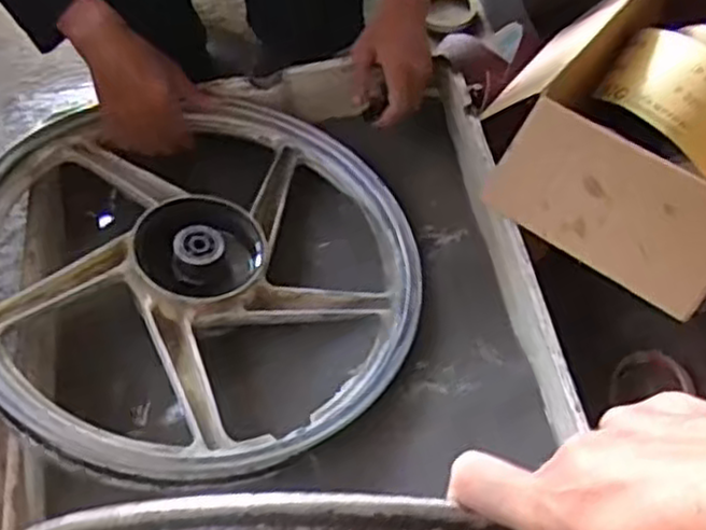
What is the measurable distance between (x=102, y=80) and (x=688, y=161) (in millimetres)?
595

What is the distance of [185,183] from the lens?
33.77 inches

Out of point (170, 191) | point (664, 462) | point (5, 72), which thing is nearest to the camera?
point (664, 462)

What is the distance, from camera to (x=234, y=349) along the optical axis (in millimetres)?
775

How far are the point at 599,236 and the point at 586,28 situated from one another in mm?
268

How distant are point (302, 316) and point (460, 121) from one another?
282 mm

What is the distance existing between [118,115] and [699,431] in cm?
71.1

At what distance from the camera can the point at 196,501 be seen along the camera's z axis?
305 millimetres

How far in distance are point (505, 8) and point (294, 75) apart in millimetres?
301

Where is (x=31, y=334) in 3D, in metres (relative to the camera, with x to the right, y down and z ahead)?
(-0.306, 0.066, 0.760)

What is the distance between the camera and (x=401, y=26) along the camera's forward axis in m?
0.859

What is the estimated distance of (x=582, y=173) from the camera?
2.397 ft

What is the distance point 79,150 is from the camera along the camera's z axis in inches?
33.07

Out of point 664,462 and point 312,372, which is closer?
point 664,462

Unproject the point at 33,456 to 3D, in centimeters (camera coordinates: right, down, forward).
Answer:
(-27.5, 16.5, 68.9)

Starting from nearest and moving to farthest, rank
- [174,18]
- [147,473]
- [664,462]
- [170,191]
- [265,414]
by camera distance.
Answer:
1. [664,462]
2. [147,473]
3. [265,414]
4. [170,191]
5. [174,18]

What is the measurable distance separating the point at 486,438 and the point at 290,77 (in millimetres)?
457

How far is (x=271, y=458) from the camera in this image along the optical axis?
2.209 ft

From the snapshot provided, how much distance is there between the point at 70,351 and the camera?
761 mm

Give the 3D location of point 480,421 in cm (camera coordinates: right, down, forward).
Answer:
(11.5, 14.1, 70.7)

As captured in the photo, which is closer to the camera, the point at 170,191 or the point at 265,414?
the point at 265,414

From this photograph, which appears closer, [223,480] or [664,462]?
[664,462]

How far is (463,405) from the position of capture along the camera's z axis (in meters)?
0.713
